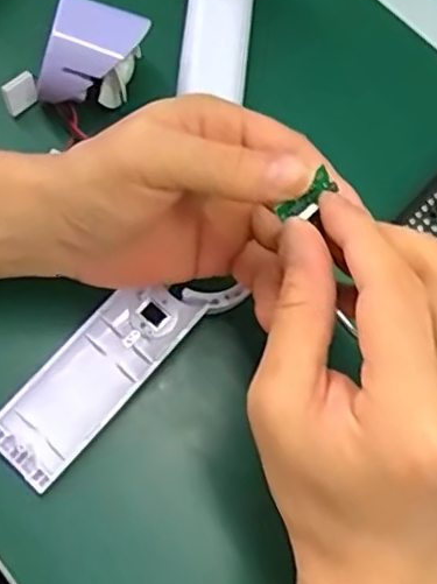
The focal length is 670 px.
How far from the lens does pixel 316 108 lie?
496 mm

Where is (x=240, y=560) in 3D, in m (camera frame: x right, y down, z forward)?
(0.011, 0.132, 0.352)

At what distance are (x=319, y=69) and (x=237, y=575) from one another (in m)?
0.344

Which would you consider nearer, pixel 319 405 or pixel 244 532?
pixel 319 405

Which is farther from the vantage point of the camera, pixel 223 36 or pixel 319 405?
pixel 223 36

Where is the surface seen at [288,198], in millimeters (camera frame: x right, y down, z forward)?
(26, -36, 253)

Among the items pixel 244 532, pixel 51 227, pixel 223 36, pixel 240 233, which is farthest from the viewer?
pixel 223 36

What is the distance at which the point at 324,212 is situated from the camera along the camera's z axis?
249mm

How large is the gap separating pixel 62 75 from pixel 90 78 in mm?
15

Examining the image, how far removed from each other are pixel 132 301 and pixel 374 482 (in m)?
0.183

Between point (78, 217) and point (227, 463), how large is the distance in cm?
15.5

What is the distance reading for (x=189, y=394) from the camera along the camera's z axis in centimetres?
36.1

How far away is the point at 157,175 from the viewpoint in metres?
0.254

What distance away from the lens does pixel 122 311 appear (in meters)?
0.358

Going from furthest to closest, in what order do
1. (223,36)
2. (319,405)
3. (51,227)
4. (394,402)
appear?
(223,36), (51,227), (319,405), (394,402)

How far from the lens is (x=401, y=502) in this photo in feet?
0.715

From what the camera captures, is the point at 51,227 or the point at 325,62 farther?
the point at 325,62

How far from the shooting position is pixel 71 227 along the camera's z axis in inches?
11.14

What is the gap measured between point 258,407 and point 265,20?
295mm

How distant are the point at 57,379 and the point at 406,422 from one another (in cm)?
19.7

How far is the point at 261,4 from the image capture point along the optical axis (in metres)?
0.430

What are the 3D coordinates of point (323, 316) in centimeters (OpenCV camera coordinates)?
(3.7, 0.8, 24.1)

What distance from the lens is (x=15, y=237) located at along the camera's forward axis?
0.292m
